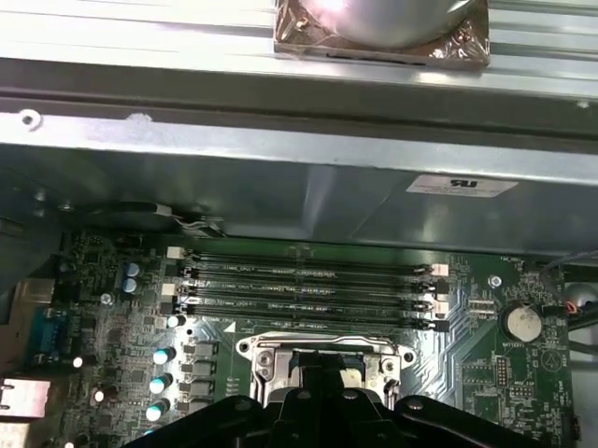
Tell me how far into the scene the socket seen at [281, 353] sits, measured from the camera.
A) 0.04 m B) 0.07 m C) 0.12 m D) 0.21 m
D
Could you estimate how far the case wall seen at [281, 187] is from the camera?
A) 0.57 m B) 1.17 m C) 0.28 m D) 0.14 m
D
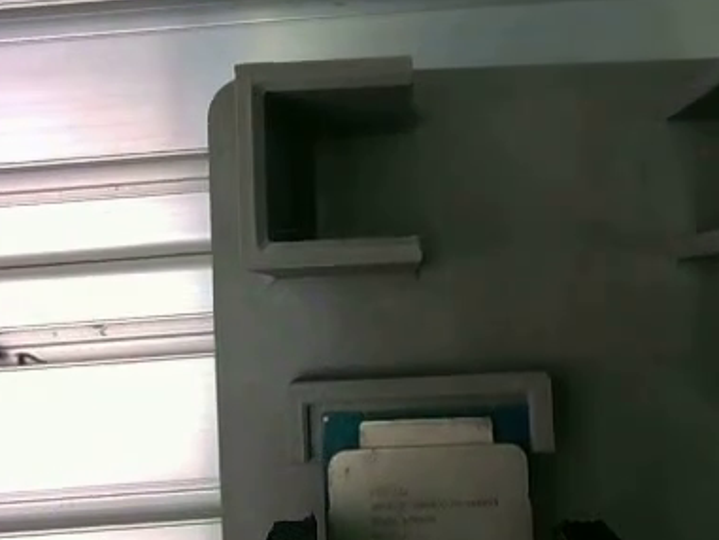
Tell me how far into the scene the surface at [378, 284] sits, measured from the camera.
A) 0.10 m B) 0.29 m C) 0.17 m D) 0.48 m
C
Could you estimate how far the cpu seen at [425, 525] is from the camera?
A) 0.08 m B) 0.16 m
B
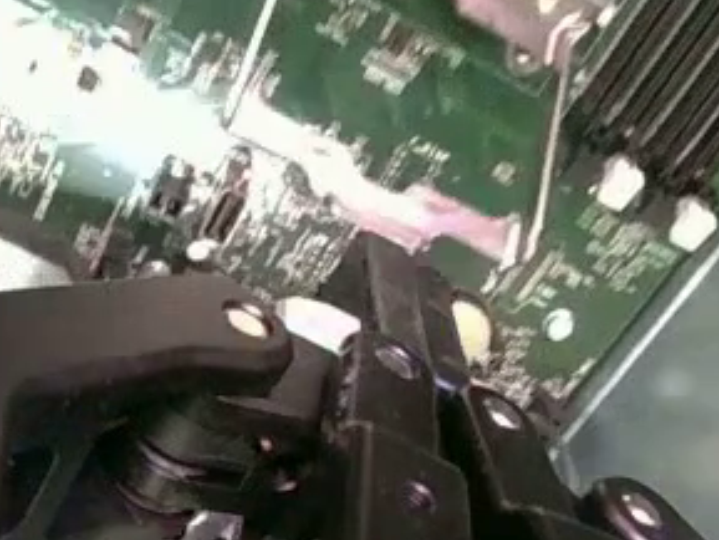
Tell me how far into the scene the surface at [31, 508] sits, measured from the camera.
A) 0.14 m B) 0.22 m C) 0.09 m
C
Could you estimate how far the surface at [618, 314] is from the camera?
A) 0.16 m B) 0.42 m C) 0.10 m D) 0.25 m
D
